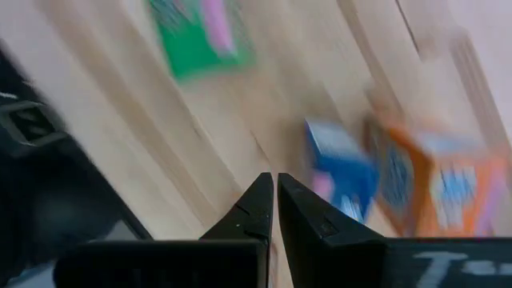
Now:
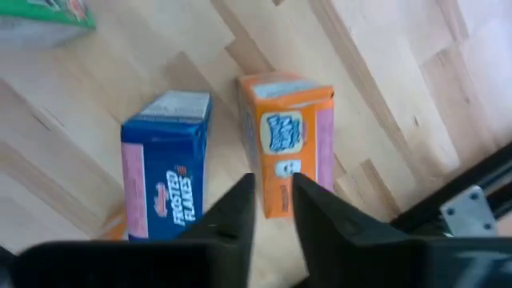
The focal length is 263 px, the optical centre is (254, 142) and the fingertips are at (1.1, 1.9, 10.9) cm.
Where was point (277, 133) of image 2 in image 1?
[449, 185]
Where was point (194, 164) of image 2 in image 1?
[368, 194]
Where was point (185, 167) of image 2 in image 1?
[357, 195]
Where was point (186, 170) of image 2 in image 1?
[358, 197]
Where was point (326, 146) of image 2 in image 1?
[490, 204]
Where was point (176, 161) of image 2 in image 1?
[353, 189]
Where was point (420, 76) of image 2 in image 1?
out of view
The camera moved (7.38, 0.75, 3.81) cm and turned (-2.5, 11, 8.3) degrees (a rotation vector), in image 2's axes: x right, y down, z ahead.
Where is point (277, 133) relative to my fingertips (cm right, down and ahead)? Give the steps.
Same point in image 1: (449, 185)
Lens distortion: small
Corrected for the turn = (449, 185) rotated by (2.5, -11, -8.3) degrees = (382, 147)
Parallax in x = 382 - 277 = 105 px
Pixels from centre = 382 - 254 = 128 px
Depth = (focal length * move right - pixels from centre * move ahead) / parallax = (263 * 7.38 - 128 * 3.81) / 105 = (1940.94 - 487.68) / 105 = 1453.26 / 105 = 13.8 cm
Right of the camera = (x - centre x) * depth / focal length = (277 - 254) * 13.8 / 263 = 1.2 cm
Down from the camera = (y - centre y) * depth / focal length = (133 - 142) * 13.8 / 263 = -0.5 cm
From the fingertips = (right, down, depth) - fingertips = (1.2, -0.5, 13.8) - (1.1, 1.9, 10.9) = (0.1, -2.4, 2.9) cm
Between the fingers? no
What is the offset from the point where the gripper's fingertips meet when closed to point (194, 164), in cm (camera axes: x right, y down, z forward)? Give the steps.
Same point in image 1: (368, 194)
Lens distortion: small
Corrected for the turn = (368, 194) rotated by (2.5, -11, -8.3) degrees = (317, 167)
Parallax in x = 317 - 194 = 123 px
Pixels from centre = 317 - 254 = 63 px
Depth = (focal length * move right - pixels from centre * move ahead) / parallax = (263 * 7.38 - 63 * 3.81) / 123 = (1940.94 - 240.03) / 123 = 1700.91 / 123 = 13.8 cm
Right of the camera = (x - centre x) * depth / focal length = (194 - 254) * 13.8 / 263 = -3.1 cm
Down from the camera = (y - centre y) * depth / focal length = (164 - 142) * 13.8 / 263 = 1.2 cm
From the fingertips = (right, down, depth) - fingertips = (-3.1, 1.2, 13.8) - (1.1, 1.9, 10.9) = (-4.2, -0.7, 2.9) cm
Between the fingers? no
